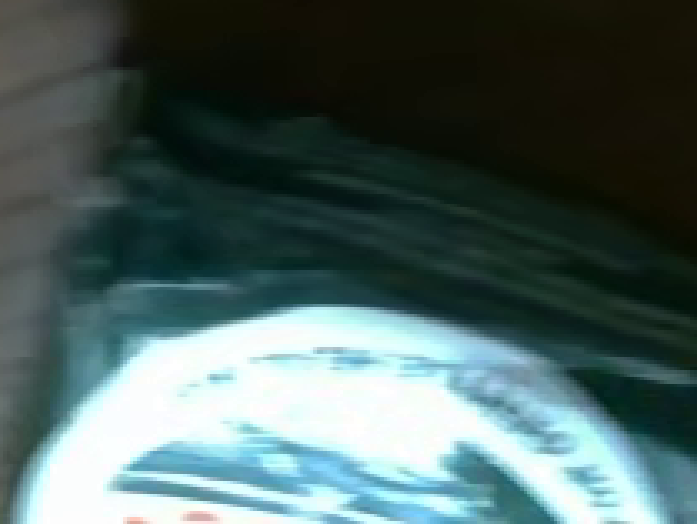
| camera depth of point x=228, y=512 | 3.5 inches. |
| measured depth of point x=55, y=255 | 4.2 inches. |
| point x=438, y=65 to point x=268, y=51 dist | 0.6 inches. |
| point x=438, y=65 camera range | 3.8 inches. |
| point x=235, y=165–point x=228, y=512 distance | 1.1 inches. |
